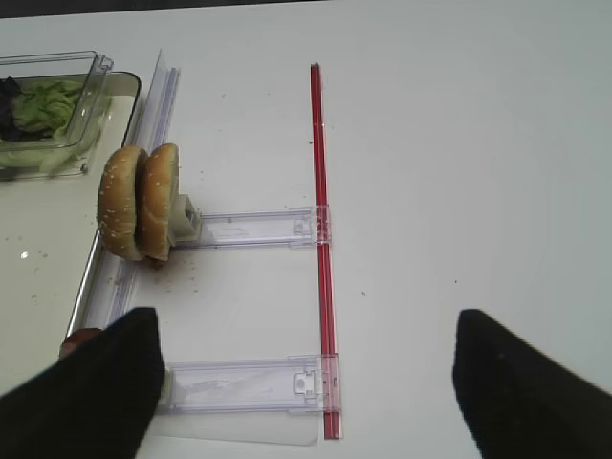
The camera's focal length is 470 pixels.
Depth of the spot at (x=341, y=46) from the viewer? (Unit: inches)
22.0 inches

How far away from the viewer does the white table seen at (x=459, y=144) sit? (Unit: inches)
18.0 inches

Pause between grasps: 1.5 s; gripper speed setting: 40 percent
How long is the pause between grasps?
The pause between grasps is 1.5 s.

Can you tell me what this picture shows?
A white surface holds clear plastic channels, a red strip, two bun pieces standing on edge and a clear bin of leafy greens, with dark blurry shapes at the lower edge.

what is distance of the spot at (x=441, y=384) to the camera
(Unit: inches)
12.9 inches

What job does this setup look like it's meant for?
It looks like a setup for putting together burgers or sandwiches.

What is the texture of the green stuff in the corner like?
It looks leafy and ruffled.

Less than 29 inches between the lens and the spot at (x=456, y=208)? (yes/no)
yes

